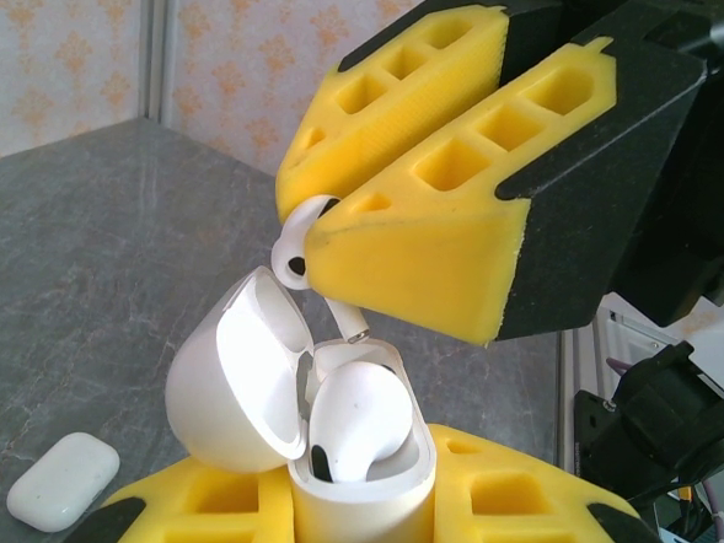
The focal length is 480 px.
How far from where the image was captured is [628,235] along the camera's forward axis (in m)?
0.093

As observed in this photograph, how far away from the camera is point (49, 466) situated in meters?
0.302

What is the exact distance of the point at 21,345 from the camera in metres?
0.384

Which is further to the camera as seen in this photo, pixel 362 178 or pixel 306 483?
pixel 362 178

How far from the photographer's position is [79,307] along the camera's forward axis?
0.431 meters

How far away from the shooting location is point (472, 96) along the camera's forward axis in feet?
0.354

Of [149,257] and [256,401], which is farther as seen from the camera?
[149,257]

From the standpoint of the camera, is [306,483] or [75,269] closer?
[306,483]

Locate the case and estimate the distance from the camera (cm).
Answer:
(364, 483), 6.2 cm

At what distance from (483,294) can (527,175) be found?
0.072ft

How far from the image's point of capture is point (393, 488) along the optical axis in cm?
6.1

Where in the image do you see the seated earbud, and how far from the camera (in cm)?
(362,409), 6.6 cm

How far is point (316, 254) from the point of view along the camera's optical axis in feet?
0.289

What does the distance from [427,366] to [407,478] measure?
45.5cm

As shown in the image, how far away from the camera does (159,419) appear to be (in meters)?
0.371

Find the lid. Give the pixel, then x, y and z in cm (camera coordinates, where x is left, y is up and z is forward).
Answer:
(235,385), at (1.5, -1.4, 5.8)

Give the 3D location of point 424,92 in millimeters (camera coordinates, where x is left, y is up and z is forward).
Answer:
(-13, 37, 101)

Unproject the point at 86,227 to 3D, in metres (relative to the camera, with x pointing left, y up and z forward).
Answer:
(0.299, 0.047, 0.519)

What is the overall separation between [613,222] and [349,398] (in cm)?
5.8
